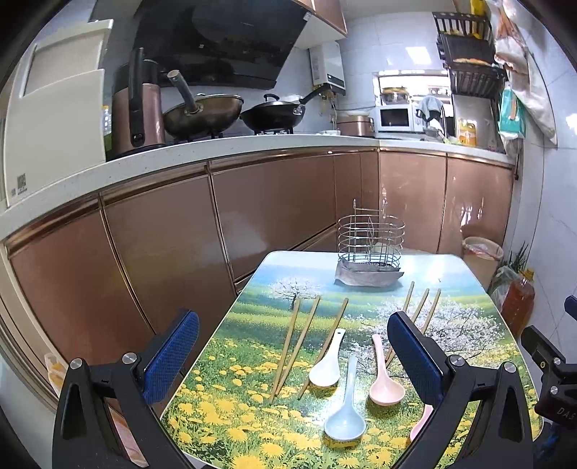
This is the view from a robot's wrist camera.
1. At what distance from the camera does pixel 137,323 appear?
(a) 83.7 cm
(b) 39.0 cm
(c) 179.6 cm
(d) 385.7 cm
b
2. What is the depth value of pixel 357,398?
(a) 11.9 cm
(b) 49.5 cm
(c) 24.3 cm
c
3. Pixel 216,293 or pixel 435,83: which one is nearer the camera?
(a) pixel 216,293
(b) pixel 435,83
a
4. Depth to pixel 404,276, please.
(a) 34.0 cm
(b) 49.2 cm
b
